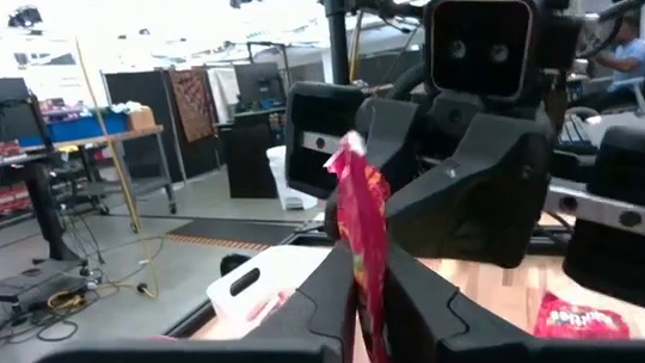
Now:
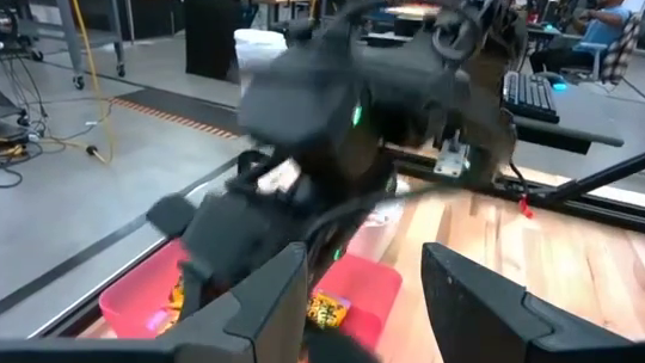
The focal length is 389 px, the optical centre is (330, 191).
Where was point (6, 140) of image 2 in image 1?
[68, 292]
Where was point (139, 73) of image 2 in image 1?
[189, 207]
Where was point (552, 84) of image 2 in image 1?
[583, 118]
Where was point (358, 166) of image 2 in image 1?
moved
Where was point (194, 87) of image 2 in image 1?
[237, 210]
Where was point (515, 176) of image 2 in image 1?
[558, 224]
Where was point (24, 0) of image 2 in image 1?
[92, 167]
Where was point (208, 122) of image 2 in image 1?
[251, 240]
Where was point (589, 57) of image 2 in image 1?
[629, 94]
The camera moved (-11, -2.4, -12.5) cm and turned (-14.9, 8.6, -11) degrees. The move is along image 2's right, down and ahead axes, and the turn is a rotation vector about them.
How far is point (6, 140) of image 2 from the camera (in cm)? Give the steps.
Same point in image 1: (68, 292)
Lens distortion: small
Corrected for the turn = (68, 292) rotated by (14.9, -8.6, 11) degrees = (-28, 132)
Disparity in x = -28 − 6 = -34 px
Pixels from centre = -28 − 330 = -358 px
Depth = (focal length × move right − pixels from centre × move ahead) / disparity = (389 × (-11) − (-358) × (-12.5)) / (-34) = (-4279 − 4475) / (-34) = -8754 / (-34) = 257.5 cm
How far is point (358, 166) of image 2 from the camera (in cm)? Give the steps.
Same point in image 1: it moved, so can't triangulate
Estimated depth ≈ 22.4 cm
